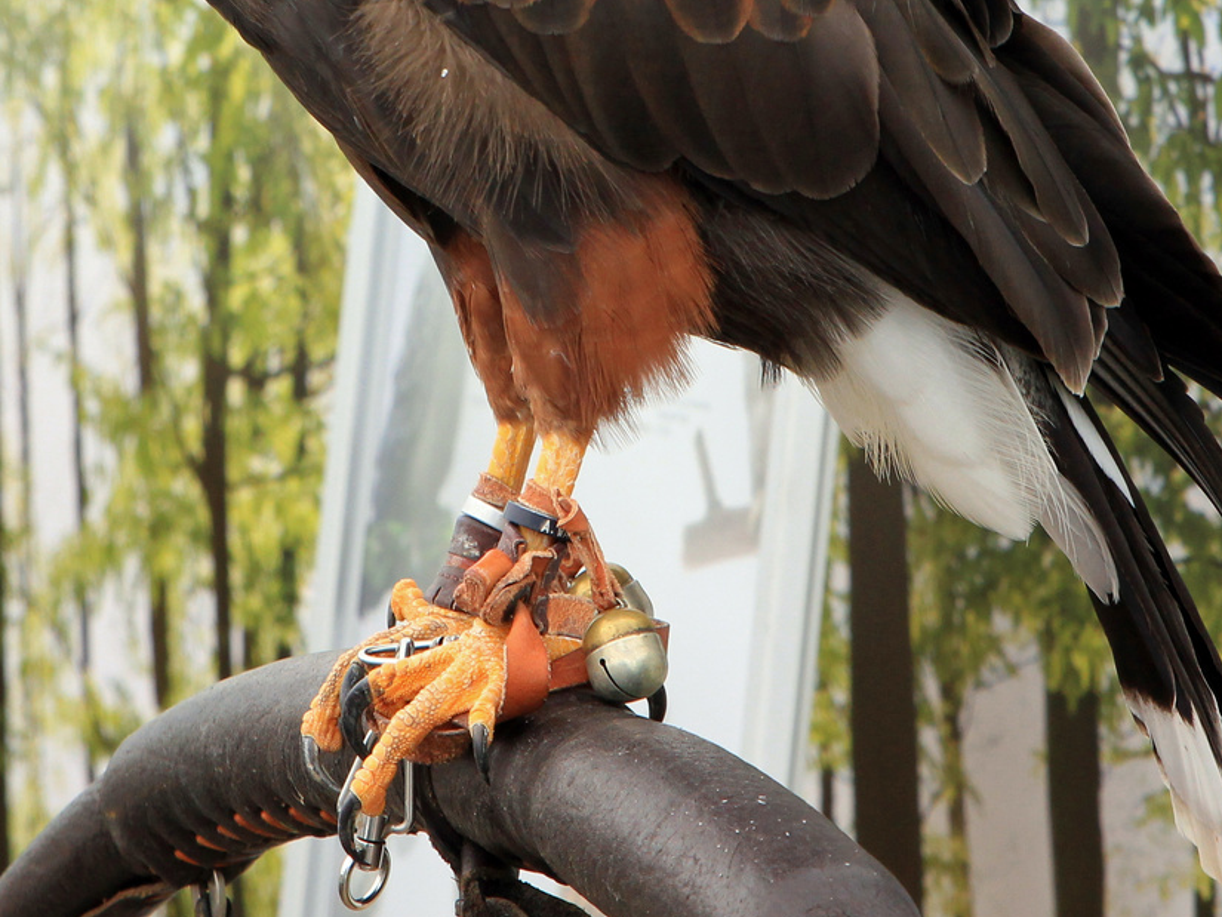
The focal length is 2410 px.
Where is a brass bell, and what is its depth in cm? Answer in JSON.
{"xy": [624, 657], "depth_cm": 60.9}
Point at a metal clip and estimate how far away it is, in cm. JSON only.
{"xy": [372, 827], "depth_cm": 61.5}
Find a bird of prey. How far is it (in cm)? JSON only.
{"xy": [653, 82], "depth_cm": 68.1}
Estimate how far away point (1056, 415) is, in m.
0.751
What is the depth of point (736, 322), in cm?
73.7
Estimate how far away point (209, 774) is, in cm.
63.6
